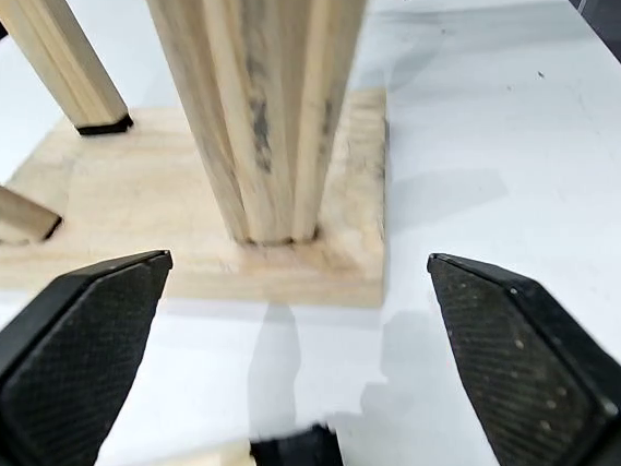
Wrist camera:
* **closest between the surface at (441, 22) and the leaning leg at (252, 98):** leaning leg at (252, 98)
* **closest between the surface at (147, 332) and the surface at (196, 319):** surface at (147, 332)
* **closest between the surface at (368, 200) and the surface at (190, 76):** surface at (190, 76)
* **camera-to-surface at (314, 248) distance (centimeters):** 14.4
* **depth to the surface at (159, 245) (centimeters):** 15.9
